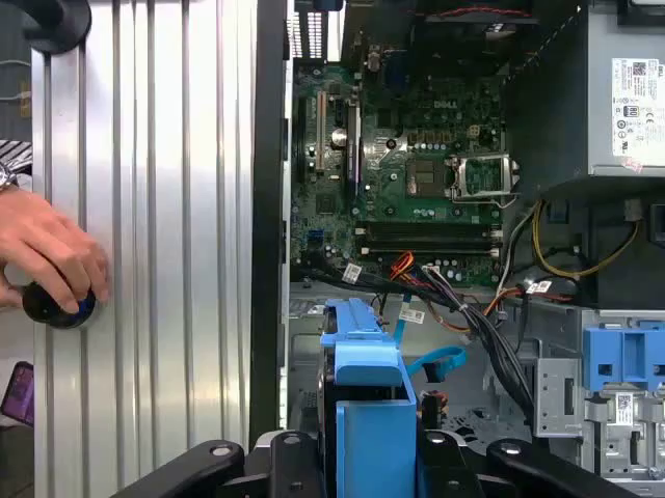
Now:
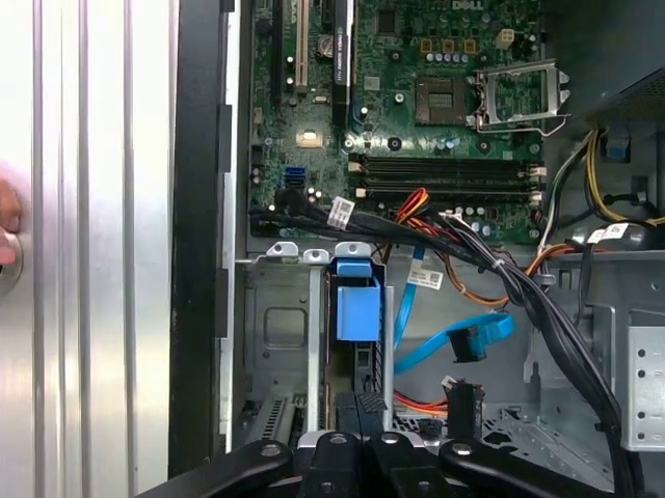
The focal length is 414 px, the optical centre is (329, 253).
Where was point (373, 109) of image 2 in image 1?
[374, 184]
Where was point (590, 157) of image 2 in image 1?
[535, 223]
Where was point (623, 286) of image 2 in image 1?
[546, 326]
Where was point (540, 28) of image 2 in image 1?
[501, 120]
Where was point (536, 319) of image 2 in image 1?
[488, 347]
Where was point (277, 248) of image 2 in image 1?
[314, 309]
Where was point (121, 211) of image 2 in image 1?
[181, 259]
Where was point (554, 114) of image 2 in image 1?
[508, 192]
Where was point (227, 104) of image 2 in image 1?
[283, 220]
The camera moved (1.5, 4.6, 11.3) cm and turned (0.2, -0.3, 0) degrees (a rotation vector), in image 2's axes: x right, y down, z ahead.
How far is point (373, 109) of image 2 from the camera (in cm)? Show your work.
Match in image 1: (374, 184)
Lens distortion: small
With the camera's turn undone = (374, 184) rotated by (-0.2, 0.3, 0) degrees = (376, 185)
Disparity in y = 185 - 109 = 76 px
Pixels from centre = 185 - 253 = -68 px
Depth = (focal length * move down - pixels from centre * move ahead) / disparity = (414 * 4.6 - (-68) * 11.3) / 76 = (1904.4 - (-768.4)) / 76 = 2672.8 / 76 = 35.2 cm
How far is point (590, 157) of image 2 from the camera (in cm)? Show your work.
Match in image 1: (535, 223)
Lens distortion: small
With the camera's turn undone = (535, 223) rotated by (-0.2, 0.3, 0) degrees = (538, 224)
Disparity in y = 224 - 157 = 67 px
Pixels from centre = 224 - 253 = -29 px
Depth = (focal length * move down - pixels from centre * move ahead) / disparity = (414 * 4.6 - (-29) * 11.3) / 67 = (1904.4 - (-327.7)) / 67 = 2232.1 / 67 = 33.3 cm
